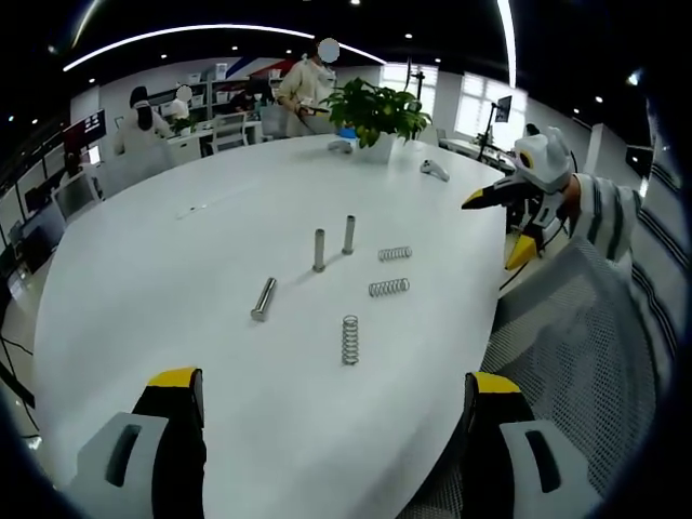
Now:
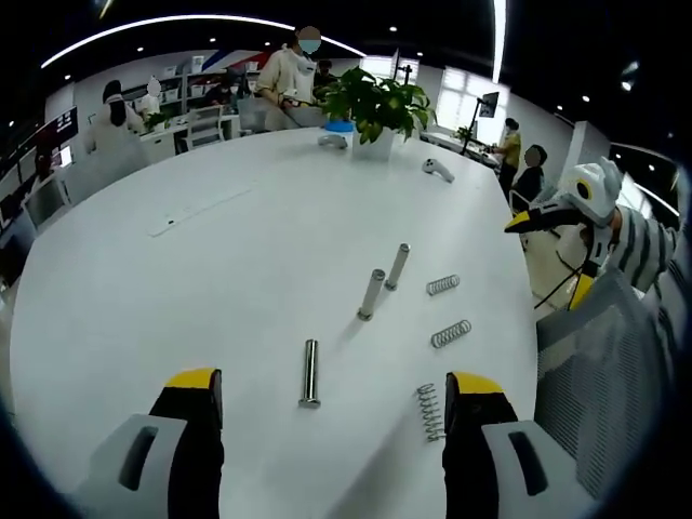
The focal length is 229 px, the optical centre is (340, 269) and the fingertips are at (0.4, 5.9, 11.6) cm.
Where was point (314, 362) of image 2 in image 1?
[269, 291]
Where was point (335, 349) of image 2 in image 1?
[288, 289]
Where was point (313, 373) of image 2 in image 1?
[266, 297]
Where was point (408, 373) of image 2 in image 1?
[341, 310]
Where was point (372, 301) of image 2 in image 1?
[321, 255]
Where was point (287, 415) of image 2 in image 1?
[242, 329]
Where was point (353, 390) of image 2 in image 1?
[293, 315]
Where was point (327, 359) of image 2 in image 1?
[280, 293]
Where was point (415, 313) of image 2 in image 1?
[363, 272]
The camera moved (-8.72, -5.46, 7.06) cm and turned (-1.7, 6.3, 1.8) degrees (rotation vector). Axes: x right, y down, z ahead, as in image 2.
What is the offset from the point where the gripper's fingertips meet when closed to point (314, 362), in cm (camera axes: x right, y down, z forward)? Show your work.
Match in image 1: (269, 291)
Lens distortion: small
Without the rotation = (269, 291) rotated by (1.7, -6.3, -1.8) degrees = (241, 288)
Parallax in y = 288 - 362 = -74 px
Pixels from centre = 288 - 269 = 19 px
Depth = (focal length × move down - pixels from centre × move ahead) / parallax = (229 × (-5.46) - 19 × 7.06) / (-74) = (-1250.34 - 134.14) / (-74) = -1384.48 / (-74) = 18.7 cm
Right of the camera ≈ -2.3 cm
Down from the camera ≈ 8.1 cm
From the fingertips = (right, down, depth) - fingertips = (-2.3, 8.1, 18.7) - (0.4, 5.9, 11.6) = (-2.7, 2.2, 7.1) cm
Between the fingers? no
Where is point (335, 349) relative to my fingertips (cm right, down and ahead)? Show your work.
Match in image 1: (288, 289)
Lens distortion: small
Without the rotation = (288, 289) rotated by (1.7, -6.3, -1.8) degrees = (261, 285)
Parallax in x = 261 - 335 = -74 px
Pixels from centre = 261 - 340 = -79 px
Depth = (focal length × move right - pixels from centre × move ahead) / parallax = (229 × (-8.72) - (-79) × 7.06) / (-74) = (-1996.88 - (-557.74)) / (-74) = -1439.14 / (-74) = 19.4 cm
Right of the camera ≈ -0.4 cm
Down from the camera ≈ 7.1 cm
From the fingertips = (right, down, depth) - fingertips = (-0.4, 7.1, 19.4) - (0.4, 5.9, 11.6) = (-0.8, 1.2, 7.8) cm
Between the fingers? no
